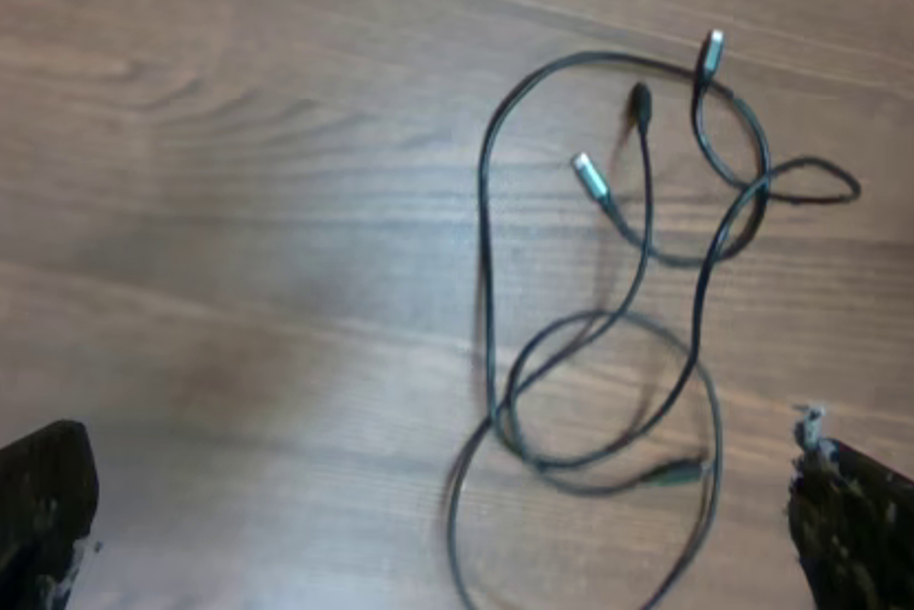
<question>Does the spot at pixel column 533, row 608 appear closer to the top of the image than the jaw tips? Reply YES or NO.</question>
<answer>NO</answer>
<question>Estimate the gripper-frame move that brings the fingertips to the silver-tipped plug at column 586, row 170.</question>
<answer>right: 0.083 meters, down: 0.101 meters and forward: 0.346 meters</answer>
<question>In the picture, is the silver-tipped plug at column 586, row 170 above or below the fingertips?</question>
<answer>above</answer>
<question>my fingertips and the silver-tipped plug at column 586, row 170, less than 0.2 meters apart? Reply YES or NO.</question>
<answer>NO</answer>
